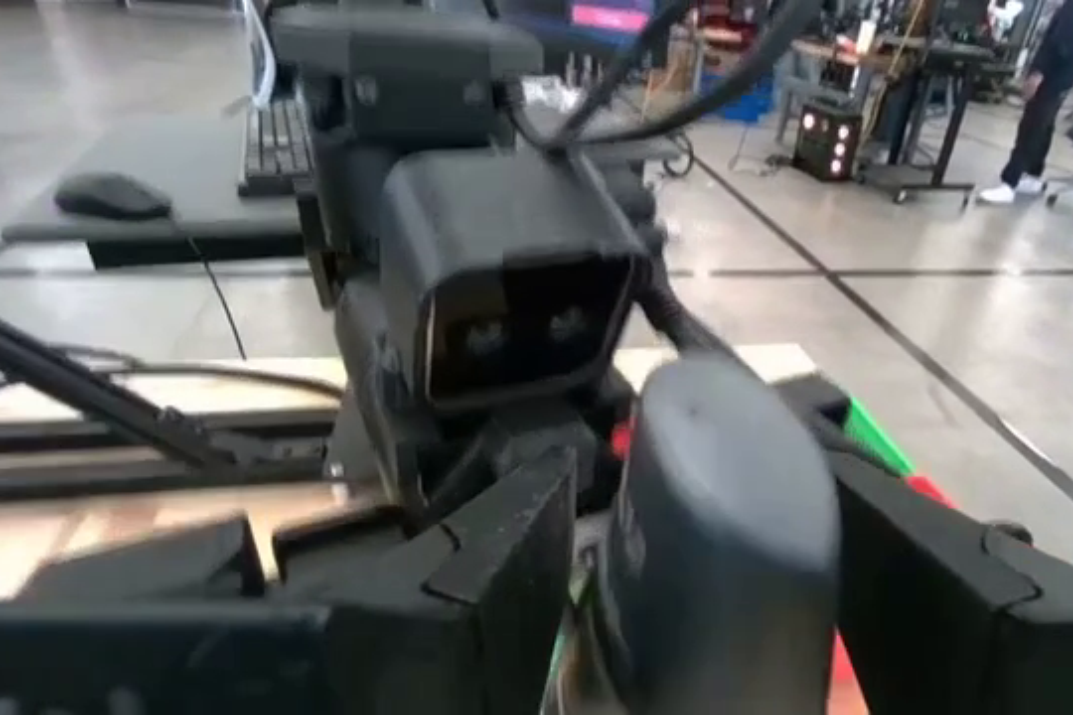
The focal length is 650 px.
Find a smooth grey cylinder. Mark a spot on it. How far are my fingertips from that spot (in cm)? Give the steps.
Where the fingertips would meet: pixel (692, 470), depth ~ 10.9 cm
Smooth grey cylinder: pixel (712, 604), depth ~ 7.0 cm
Forward = object depth - fingertip depth = 7.0 - 10.9 = -3.9 cm
Right of the fingertips ~ -0.2 cm
Down from the fingertips ~ 0.8 cm
Distance = sqrt(forward**2 + right**2 + down**2) = sqrt((-3.9)**2 + (-0.2)**2 + 0.8**2) = 4.0 cm
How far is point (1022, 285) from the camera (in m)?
3.476
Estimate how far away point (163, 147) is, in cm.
94.0
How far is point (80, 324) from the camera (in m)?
2.226
